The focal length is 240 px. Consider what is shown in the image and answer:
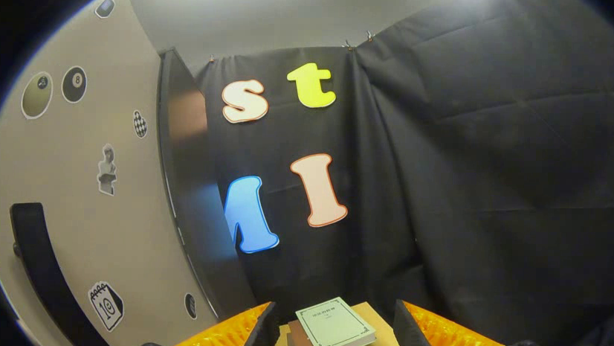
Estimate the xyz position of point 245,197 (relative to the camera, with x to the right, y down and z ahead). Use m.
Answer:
(-0.225, 0.096, 0.841)

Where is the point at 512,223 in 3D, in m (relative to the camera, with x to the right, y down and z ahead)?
(0.591, 0.140, 0.479)

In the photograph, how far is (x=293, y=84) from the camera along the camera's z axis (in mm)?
1027

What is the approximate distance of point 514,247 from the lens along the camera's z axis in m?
0.463

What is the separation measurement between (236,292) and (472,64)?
102.0 cm

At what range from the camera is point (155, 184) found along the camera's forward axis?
31.1 centimetres

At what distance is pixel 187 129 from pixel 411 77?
0.800m

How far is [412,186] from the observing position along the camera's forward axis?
32.31 inches

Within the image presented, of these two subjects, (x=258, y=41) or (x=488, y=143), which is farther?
(x=258, y=41)

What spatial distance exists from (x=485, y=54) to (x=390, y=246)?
904 mm

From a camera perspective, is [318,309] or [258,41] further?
[258,41]

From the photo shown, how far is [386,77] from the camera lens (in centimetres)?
91.4

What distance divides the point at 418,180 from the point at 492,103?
0.416 m

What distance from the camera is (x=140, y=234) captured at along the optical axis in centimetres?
23.4

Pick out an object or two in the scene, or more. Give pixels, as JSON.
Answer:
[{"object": "open cabinet door", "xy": [82, 180]}]

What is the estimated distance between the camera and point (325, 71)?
42.02 inches

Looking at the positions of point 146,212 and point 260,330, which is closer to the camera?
point 260,330

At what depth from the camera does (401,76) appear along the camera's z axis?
841 millimetres
